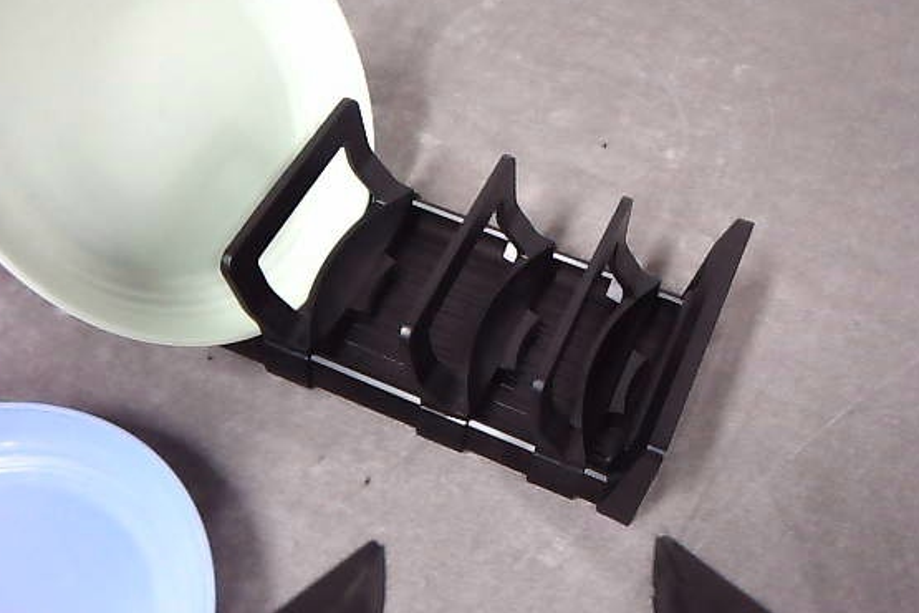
Suppose two copies of the blue plate @ (93,577) slid sideways at the same speed in opposite directions. Which way, left or right, is the one that exits the photo first going? left
If you had to point to where the blue plate @ (93,577) is, would you point right or left of centre? left
